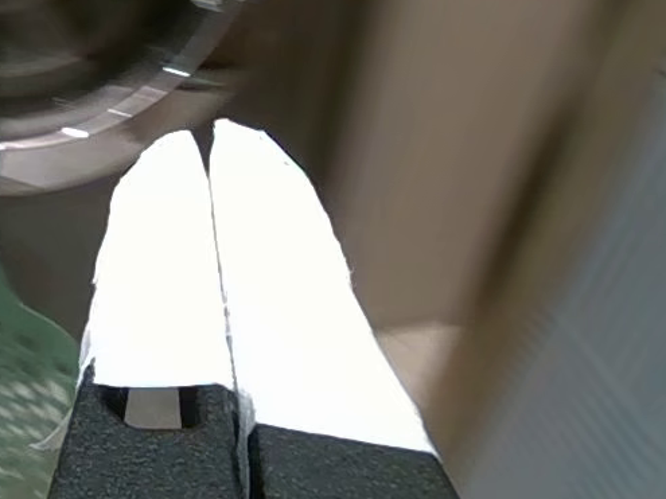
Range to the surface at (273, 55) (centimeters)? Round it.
84 centimeters, roughly.
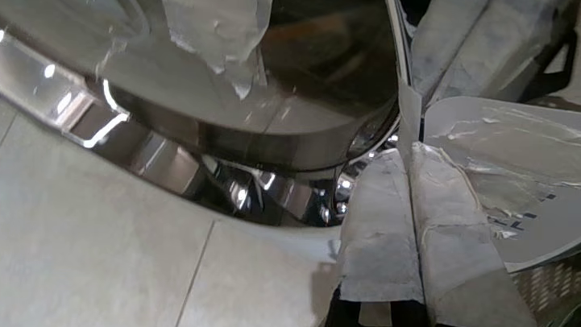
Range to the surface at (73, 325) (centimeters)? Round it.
74 centimeters, roughly.
